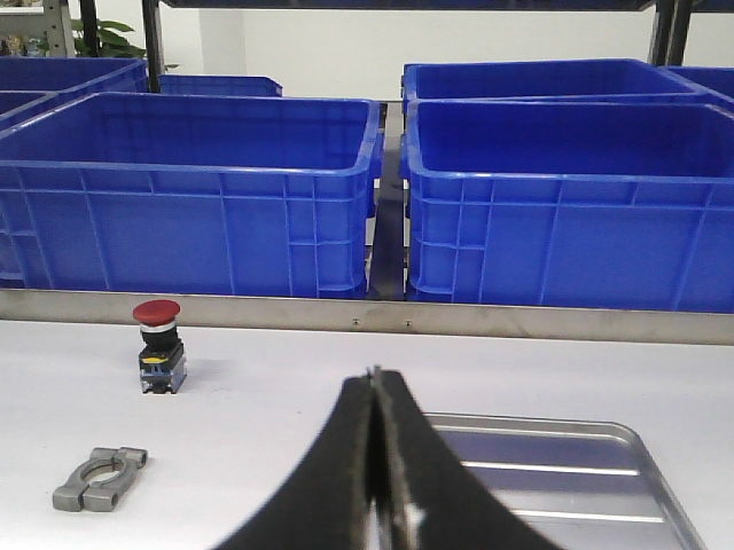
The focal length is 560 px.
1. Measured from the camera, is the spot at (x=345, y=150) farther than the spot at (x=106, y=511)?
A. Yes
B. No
A. Yes
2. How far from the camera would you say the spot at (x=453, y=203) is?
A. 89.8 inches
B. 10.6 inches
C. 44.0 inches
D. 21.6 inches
D. 21.6 inches
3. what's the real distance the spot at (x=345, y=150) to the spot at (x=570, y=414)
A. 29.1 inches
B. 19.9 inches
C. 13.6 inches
B. 19.9 inches
